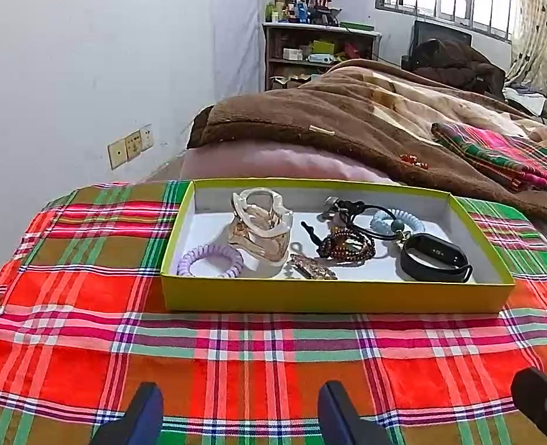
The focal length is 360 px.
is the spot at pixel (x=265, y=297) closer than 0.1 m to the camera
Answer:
No
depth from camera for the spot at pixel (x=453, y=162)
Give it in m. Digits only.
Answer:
0.647
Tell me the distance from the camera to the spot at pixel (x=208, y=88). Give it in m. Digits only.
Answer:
1.687
